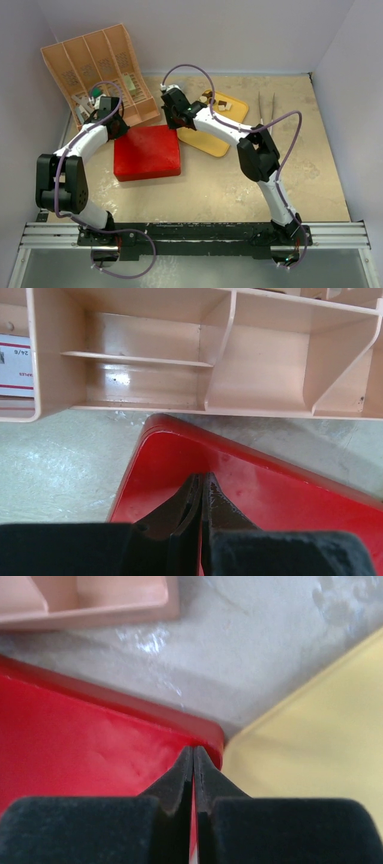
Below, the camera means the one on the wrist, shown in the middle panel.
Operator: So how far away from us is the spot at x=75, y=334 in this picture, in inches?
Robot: That's 6.1 in.
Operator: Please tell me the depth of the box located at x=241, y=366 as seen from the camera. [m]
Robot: I'd say 0.181 m.
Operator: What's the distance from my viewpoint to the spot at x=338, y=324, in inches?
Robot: Maybe 5.7 in.
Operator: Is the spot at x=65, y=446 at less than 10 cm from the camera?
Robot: no
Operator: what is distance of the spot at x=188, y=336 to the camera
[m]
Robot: About 0.184 m.
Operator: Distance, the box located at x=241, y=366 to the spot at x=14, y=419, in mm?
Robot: roughly 135 mm
